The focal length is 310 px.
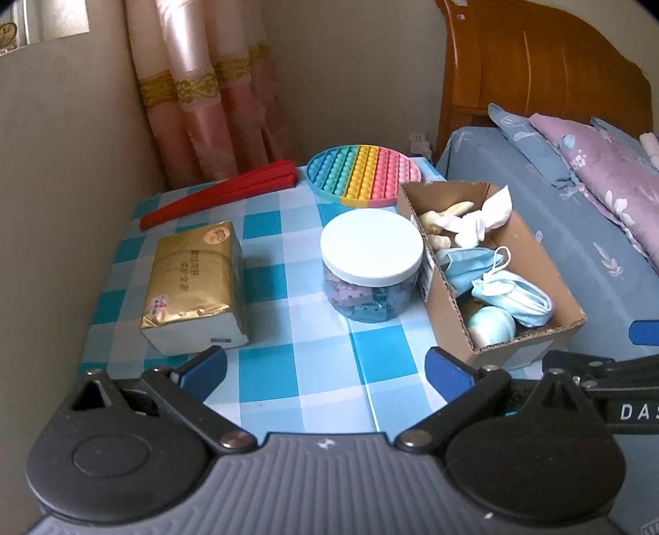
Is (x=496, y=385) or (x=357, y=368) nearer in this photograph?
(x=496, y=385)

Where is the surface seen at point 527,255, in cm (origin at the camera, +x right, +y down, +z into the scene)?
(22.8, -2.4, 29.5)

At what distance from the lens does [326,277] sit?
0.307 metres

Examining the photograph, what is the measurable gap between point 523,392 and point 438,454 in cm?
4.2

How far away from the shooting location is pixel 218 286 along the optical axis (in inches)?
10.57

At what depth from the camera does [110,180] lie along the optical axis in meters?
0.398

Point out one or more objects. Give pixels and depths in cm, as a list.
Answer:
- brown cardboard box [446,312]: 24.9 cm
- gold tissue pack [193,283]: 27.1 cm

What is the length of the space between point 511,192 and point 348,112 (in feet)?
2.284

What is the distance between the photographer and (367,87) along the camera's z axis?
1018 millimetres

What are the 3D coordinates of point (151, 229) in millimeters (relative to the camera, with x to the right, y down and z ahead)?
(-286, -77, 440)

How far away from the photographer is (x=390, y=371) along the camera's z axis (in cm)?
26.9

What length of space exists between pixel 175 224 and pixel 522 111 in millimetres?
1289

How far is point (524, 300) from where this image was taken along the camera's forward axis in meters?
0.222

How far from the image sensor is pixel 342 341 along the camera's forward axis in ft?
0.964

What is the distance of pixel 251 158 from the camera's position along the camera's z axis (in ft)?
2.195

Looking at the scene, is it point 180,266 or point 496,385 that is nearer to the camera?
point 496,385

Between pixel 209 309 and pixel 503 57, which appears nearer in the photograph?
pixel 209 309

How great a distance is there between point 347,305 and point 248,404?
0.436 ft
